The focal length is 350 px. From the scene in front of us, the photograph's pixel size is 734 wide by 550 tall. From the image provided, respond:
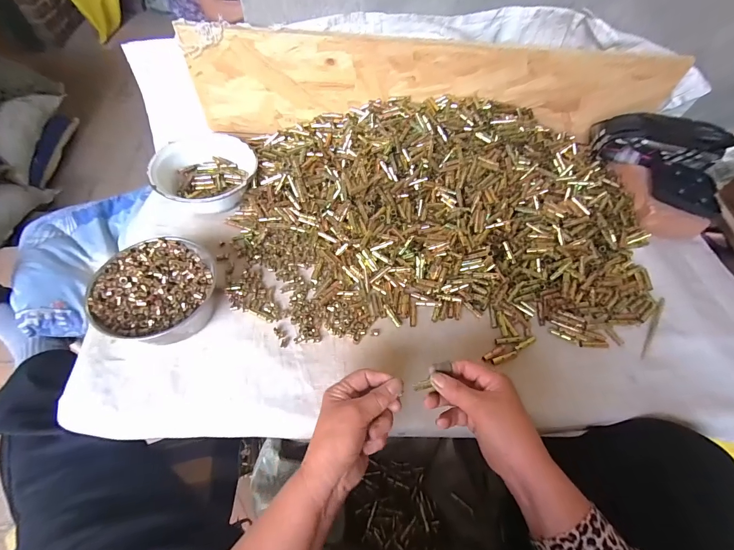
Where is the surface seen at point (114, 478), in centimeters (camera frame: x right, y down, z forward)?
(-32.2, 25.9, 44.4)

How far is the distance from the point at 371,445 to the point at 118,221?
2.494 feet

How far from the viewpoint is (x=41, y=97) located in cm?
140.1

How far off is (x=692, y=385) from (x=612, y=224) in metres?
0.272

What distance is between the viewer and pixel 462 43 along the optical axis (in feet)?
1.921

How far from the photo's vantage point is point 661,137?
1.944 feet

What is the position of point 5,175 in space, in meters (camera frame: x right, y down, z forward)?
(-1.337, -0.368, 1.290)

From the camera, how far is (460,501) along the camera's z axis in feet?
1.751

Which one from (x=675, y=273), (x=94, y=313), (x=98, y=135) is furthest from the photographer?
(x=98, y=135)

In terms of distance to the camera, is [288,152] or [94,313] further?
[288,152]

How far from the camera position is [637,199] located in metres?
0.614

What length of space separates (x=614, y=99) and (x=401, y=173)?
1.409ft

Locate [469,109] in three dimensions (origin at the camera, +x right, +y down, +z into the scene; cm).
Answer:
(18.8, -30.5, 64.1)

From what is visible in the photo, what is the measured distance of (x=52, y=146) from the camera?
147.2 centimetres

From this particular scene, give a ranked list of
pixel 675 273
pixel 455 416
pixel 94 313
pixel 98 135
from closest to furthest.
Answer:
pixel 455 416 → pixel 94 313 → pixel 675 273 → pixel 98 135

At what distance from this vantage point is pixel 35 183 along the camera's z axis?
4.558ft

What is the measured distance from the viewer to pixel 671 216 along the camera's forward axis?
579 millimetres

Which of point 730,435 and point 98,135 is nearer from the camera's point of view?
point 730,435

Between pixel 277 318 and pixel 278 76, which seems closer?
pixel 277 318

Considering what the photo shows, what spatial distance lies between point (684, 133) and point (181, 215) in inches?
33.91

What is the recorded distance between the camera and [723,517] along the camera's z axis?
1.272 feet

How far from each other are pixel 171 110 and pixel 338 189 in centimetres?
39.6

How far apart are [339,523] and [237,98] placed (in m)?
0.732
